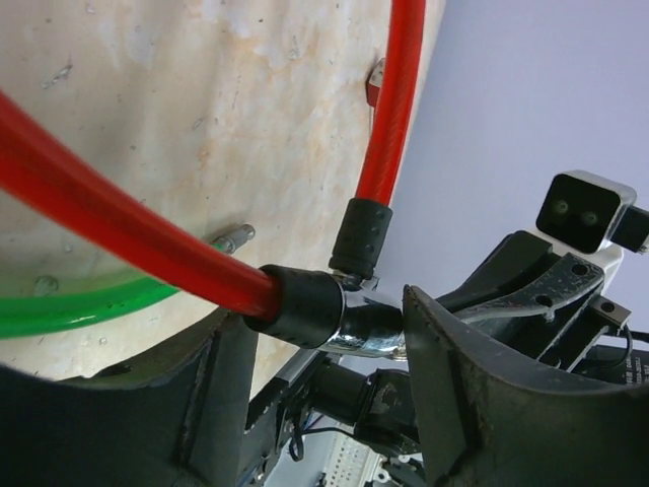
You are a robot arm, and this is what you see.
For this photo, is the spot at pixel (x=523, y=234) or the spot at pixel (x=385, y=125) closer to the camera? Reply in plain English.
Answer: That would be the spot at pixel (x=385, y=125).
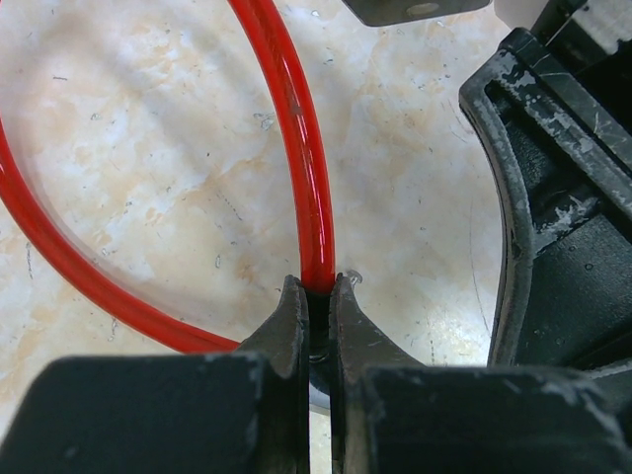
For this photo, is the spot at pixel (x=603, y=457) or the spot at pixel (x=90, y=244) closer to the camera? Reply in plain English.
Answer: That would be the spot at pixel (x=603, y=457).
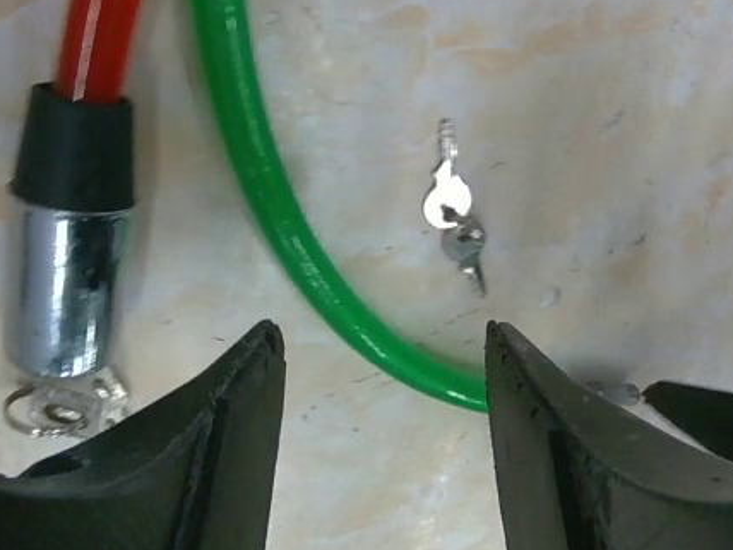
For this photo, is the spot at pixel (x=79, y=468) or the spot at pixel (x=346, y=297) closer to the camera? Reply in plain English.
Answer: That would be the spot at pixel (x=79, y=468).
